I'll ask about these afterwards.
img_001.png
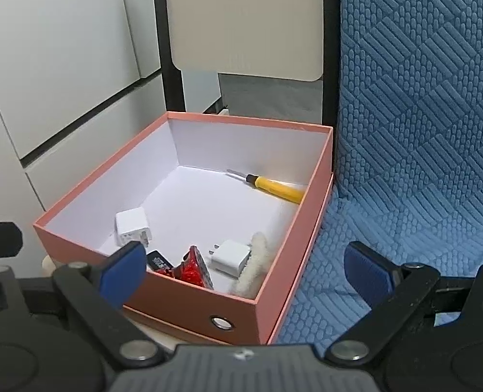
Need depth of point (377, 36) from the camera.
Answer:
~41.8 centimetres.
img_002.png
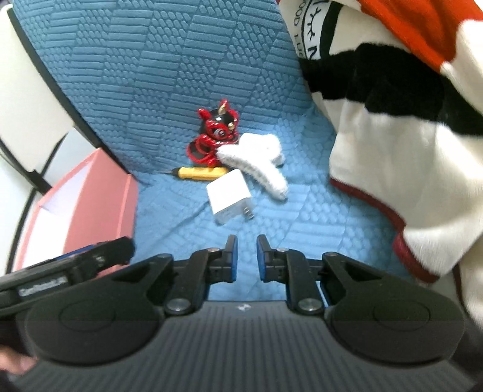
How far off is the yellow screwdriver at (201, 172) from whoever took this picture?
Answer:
~33.6 centimetres.
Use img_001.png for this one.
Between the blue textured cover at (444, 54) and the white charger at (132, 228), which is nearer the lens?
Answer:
The blue textured cover.
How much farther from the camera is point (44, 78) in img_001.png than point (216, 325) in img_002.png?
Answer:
51.1 centimetres.
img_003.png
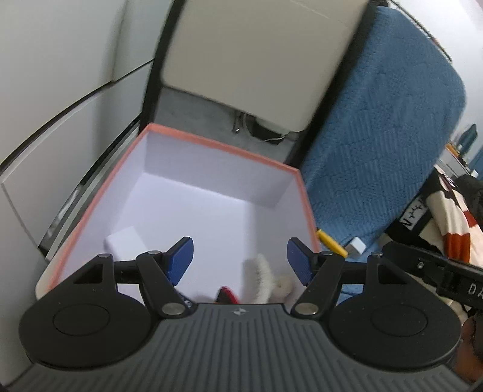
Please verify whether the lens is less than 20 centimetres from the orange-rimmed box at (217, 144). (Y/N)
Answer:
N.
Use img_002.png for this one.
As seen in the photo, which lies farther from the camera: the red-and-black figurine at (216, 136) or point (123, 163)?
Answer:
Point (123, 163).
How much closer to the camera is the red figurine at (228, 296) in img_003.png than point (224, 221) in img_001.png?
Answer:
30.0 centimetres.
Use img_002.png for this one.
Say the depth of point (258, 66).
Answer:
~28.1 centimetres.
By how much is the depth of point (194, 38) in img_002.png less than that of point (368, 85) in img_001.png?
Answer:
21.8 centimetres.
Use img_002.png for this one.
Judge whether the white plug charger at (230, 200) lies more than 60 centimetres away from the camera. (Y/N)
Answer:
N.
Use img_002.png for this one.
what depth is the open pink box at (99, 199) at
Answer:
~29.2 centimetres.
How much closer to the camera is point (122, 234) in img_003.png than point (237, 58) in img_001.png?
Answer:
23.7 centimetres.
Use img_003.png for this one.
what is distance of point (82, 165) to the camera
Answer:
~48.9 centimetres.
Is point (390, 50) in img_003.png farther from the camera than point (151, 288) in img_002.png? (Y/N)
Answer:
Y.
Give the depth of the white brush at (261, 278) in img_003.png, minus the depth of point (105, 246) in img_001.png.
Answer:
-18.6 centimetres.
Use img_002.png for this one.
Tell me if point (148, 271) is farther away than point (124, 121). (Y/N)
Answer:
N.
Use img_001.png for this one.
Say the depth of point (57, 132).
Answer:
~62.5 centimetres.
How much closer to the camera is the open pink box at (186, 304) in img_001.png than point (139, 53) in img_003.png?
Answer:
24.5 centimetres.
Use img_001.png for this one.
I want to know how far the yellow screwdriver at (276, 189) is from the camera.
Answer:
~58.6 centimetres.
